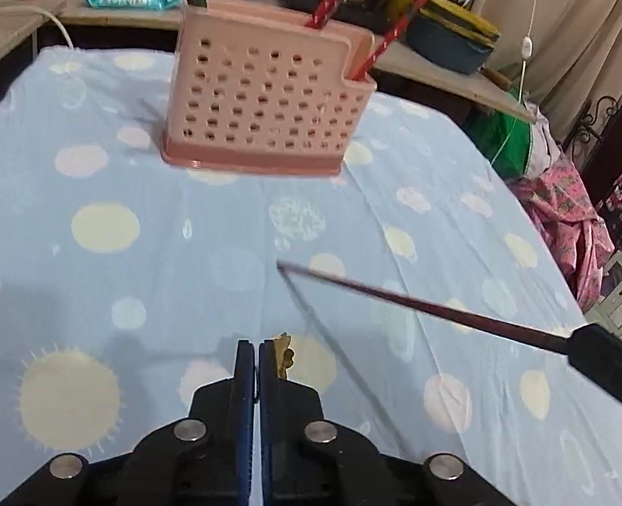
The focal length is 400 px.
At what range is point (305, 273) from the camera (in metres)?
0.311

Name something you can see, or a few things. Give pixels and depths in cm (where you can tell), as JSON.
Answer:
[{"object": "pink perforated utensil basket", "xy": [266, 110], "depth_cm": 33.3}, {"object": "chopstick", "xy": [426, 303]}]

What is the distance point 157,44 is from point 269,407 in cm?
73.2

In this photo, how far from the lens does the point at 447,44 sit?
801 mm

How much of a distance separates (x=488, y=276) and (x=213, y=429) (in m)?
0.371

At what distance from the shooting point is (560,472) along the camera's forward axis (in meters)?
0.258

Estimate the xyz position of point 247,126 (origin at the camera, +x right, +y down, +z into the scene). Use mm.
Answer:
(-54, -112, 340)

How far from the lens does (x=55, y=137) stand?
1.041 ft

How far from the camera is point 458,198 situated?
47.6 centimetres

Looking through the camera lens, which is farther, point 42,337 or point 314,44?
point 314,44

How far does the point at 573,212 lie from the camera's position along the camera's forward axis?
3.301 ft

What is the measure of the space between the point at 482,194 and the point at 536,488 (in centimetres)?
37.9

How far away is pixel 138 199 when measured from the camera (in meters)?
0.304

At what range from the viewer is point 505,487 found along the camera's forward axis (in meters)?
0.237

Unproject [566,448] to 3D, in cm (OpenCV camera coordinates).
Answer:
(23.5, 17.2, 27.6)

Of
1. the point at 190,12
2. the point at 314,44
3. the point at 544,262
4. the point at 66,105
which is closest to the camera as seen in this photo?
the point at 190,12

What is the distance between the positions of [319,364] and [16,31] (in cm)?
57.1

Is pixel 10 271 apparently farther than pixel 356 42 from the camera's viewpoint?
No
